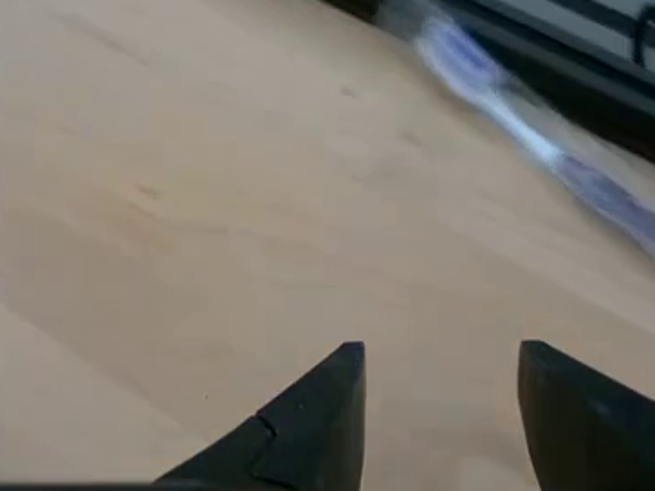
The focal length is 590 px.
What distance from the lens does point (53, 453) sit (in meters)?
0.162

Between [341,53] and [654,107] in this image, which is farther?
[341,53]

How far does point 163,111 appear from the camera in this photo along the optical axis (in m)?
0.213

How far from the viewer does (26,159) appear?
0.204 metres

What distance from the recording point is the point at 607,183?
19.6 cm

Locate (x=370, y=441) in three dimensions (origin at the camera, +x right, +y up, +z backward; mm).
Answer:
(12, -55, -161)

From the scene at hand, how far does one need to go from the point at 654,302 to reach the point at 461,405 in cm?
7.3

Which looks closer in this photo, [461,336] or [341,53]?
[461,336]

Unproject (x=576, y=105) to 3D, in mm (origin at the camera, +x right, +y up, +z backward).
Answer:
(91, 51, -205)

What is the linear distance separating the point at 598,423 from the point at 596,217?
0.453 feet

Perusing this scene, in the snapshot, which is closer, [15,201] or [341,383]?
[341,383]

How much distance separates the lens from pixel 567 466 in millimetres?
80

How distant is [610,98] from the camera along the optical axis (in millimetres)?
196

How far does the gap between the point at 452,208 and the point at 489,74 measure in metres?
0.054

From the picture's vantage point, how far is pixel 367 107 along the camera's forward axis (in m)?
0.213

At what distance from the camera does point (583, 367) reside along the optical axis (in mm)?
87

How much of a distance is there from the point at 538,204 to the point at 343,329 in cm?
8.0

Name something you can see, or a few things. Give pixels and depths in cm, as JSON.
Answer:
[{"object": "lone toothbrush", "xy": [618, 208], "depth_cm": 19.1}]
